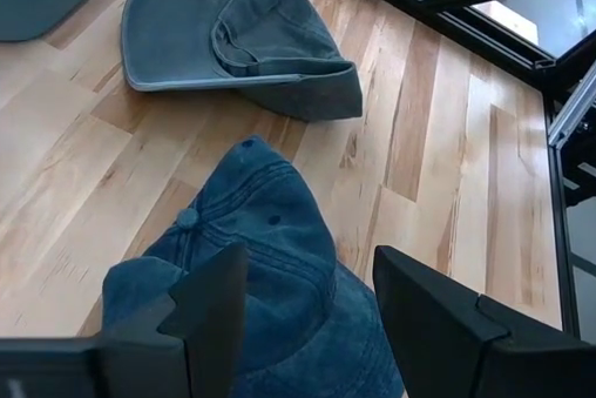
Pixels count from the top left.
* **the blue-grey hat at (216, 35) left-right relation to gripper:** Left.
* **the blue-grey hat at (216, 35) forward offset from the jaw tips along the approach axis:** 29.8 centimeters.
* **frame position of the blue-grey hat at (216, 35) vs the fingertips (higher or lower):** Higher.
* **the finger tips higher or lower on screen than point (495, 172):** Lower.
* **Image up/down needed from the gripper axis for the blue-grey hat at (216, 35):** Up.
